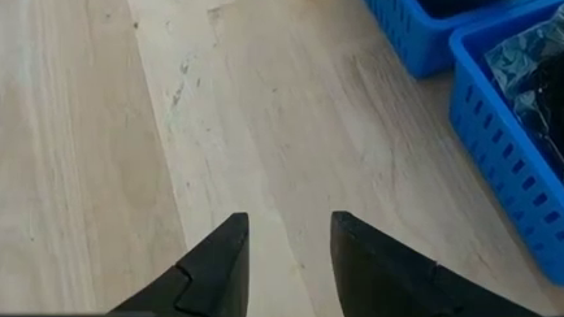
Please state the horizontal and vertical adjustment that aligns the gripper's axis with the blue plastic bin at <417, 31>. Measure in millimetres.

Go 63 millimetres right and 43 millimetres up.

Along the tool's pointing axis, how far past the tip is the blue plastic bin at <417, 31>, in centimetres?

I'd say 9.4 centimetres.

